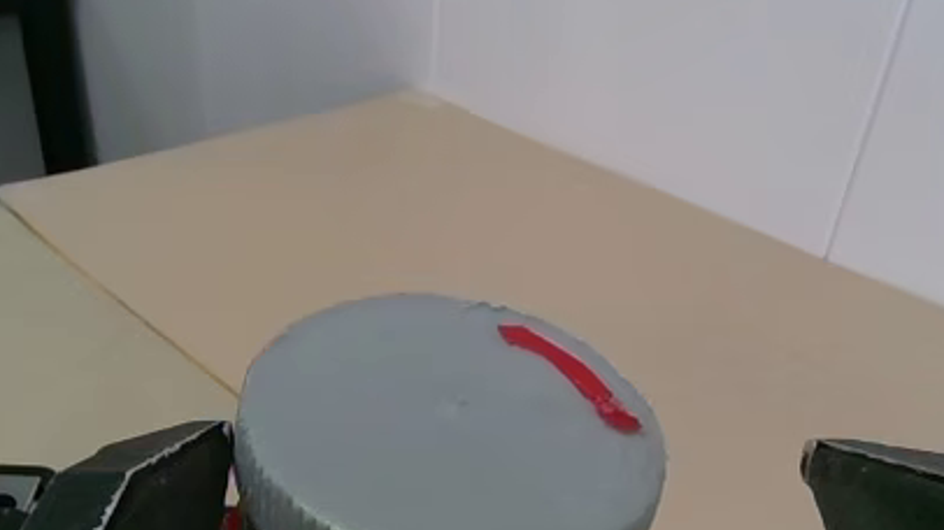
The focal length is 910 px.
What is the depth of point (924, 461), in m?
0.083
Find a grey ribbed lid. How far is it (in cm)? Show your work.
Pixel: (447, 459)
Edges: (236, 428), (658, 493)
Size in pixels = √((658 − 236)² + (493 − 428)²) = 427 px
Physical size ≈ 4.0 cm
Distance = focal length × physical size ÷ size in pixels = 910 × 4.0 ÷ 427 = 8.5 cm
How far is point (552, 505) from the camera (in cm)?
8.0
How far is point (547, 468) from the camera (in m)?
0.084
